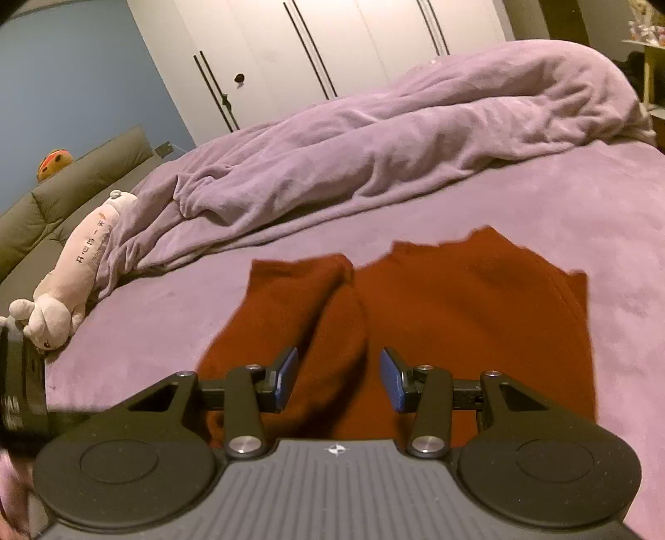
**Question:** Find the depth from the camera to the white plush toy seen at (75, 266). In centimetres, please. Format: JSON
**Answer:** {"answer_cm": 66.9}

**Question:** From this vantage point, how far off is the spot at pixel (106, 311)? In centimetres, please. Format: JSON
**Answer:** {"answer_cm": 64.8}

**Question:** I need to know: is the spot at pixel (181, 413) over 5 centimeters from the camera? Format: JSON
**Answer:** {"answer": true}

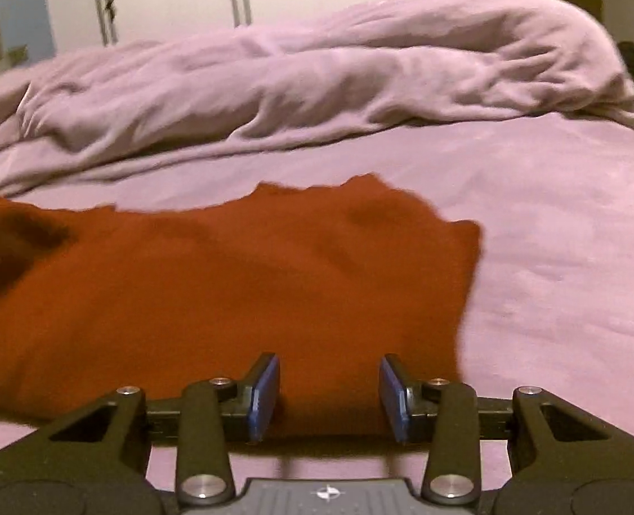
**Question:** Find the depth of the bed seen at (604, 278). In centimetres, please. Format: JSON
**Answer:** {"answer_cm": 24.1}

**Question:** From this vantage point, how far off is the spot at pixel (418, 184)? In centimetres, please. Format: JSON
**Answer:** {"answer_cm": 38.6}

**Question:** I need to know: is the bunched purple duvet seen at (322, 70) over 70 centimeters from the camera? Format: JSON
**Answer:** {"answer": false}

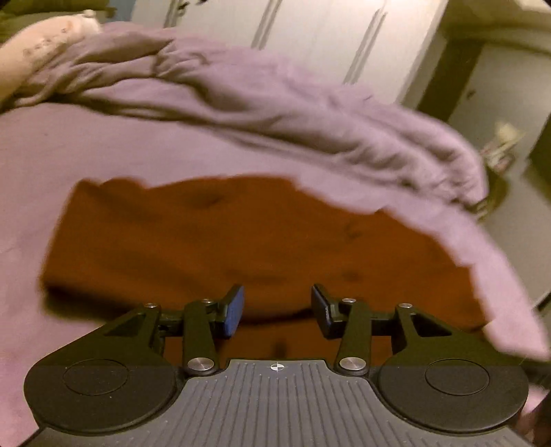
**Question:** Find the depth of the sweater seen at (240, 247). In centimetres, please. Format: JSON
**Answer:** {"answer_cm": 25.8}

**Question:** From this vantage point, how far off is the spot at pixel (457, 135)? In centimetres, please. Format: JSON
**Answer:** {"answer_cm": 68.5}

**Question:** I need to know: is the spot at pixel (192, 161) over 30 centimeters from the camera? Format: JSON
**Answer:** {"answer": true}

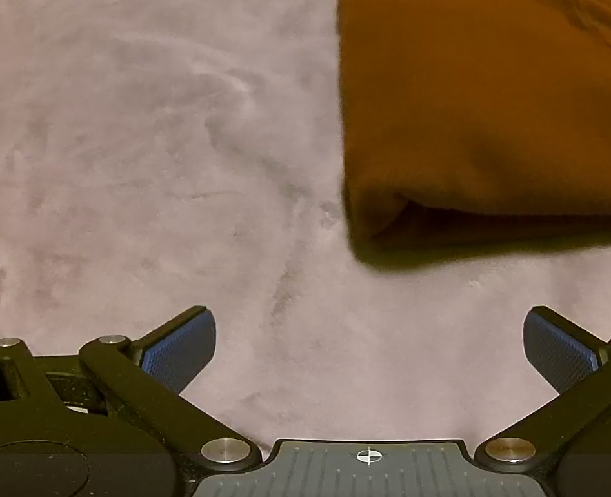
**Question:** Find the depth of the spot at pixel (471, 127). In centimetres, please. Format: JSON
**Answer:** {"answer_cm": 22.6}

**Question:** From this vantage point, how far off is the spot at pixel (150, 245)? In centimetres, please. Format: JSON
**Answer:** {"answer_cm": 28.8}

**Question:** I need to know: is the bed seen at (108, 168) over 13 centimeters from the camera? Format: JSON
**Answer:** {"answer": true}

